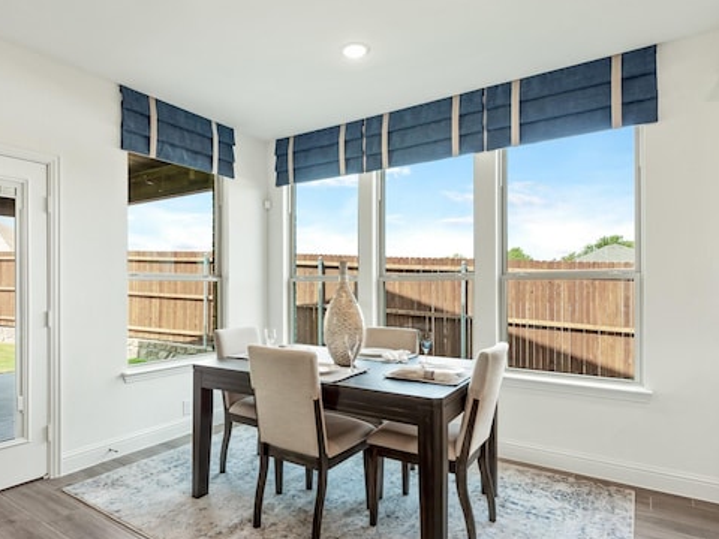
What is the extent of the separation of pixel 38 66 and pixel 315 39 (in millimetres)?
1716

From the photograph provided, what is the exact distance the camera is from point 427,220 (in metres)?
3.95

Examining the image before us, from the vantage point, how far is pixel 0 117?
263 centimetres

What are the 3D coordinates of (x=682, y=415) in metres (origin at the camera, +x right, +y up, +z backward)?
(1.86, -0.85, -2.93)

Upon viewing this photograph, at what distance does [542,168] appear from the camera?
351 centimetres

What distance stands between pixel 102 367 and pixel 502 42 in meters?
3.27

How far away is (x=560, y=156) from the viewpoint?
11.3ft

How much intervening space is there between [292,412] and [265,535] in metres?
0.65

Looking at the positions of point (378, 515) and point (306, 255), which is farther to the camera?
point (306, 255)

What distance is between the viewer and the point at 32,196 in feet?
9.10

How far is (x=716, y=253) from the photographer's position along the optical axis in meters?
2.87

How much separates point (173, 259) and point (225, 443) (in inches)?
63.3

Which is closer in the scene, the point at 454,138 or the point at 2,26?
the point at 2,26

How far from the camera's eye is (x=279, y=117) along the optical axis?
4043 mm

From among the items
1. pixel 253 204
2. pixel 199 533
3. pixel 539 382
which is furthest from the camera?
pixel 253 204

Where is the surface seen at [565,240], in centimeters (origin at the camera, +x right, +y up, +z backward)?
(139, 19, -341)

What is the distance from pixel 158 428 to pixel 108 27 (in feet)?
8.92

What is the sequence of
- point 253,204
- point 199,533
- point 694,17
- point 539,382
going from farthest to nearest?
point 253,204 > point 539,382 > point 694,17 > point 199,533

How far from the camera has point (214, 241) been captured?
4247 millimetres

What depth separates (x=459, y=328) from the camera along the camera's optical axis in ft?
12.4

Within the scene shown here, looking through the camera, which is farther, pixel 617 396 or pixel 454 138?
pixel 454 138

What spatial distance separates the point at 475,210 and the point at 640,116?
43.7 inches

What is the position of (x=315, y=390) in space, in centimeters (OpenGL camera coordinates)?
(-20, -54, -210)
